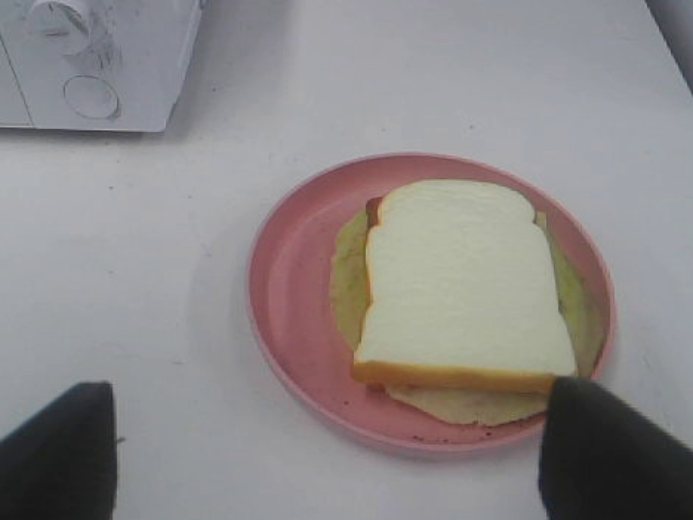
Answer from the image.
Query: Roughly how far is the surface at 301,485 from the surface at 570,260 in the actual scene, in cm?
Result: 21 cm
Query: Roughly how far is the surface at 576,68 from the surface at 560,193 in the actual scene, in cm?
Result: 15 cm
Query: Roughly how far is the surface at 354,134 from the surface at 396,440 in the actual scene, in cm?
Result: 26 cm
